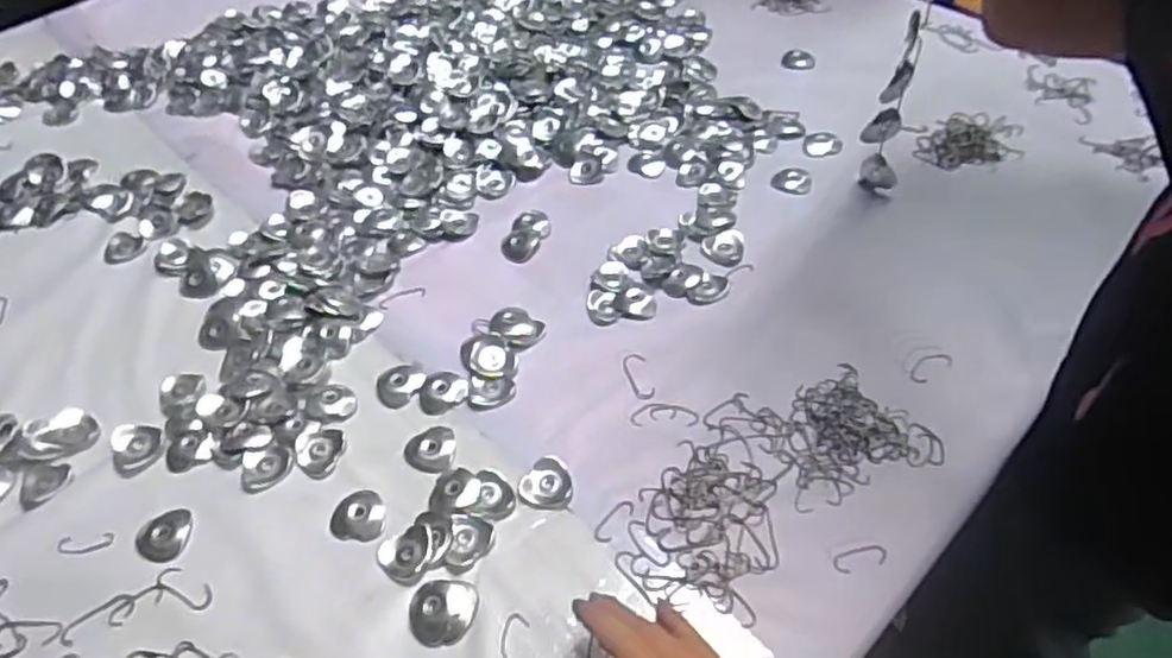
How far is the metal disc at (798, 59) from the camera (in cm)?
85.9
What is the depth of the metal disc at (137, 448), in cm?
56.0
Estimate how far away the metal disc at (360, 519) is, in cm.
51.9
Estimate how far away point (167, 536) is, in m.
0.516
